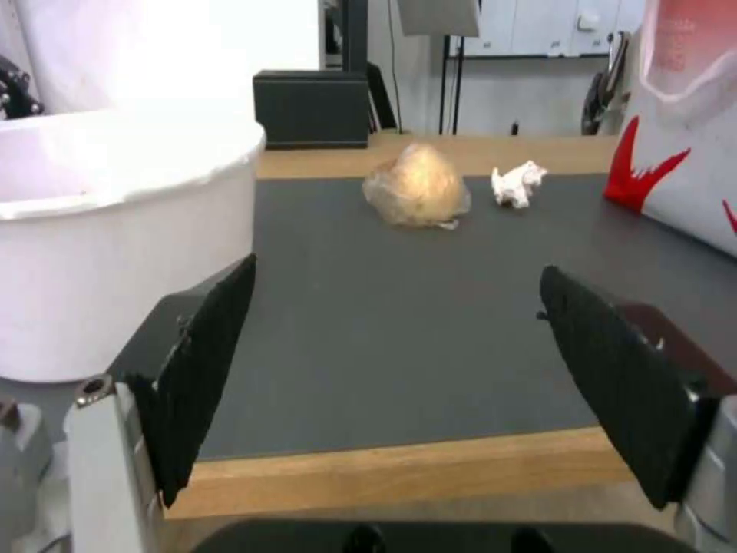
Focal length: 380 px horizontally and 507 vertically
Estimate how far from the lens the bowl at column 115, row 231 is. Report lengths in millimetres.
From the viewpoint of this photo, the bowl at column 115, row 231 is 192 millimetres away.
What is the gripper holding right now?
Nothing, it's open and empty
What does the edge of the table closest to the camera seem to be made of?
The table's near edge seems to be made of wood.
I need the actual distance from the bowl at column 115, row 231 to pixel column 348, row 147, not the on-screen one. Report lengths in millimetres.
A straight line from the bowl at column 115, row 231 to pixel column 348, row 147 would be 532 millimetres long.
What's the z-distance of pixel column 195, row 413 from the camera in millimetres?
The estimated depth of pixel column 195, row 413 from the camera is 91 millimetres.
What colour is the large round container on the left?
White
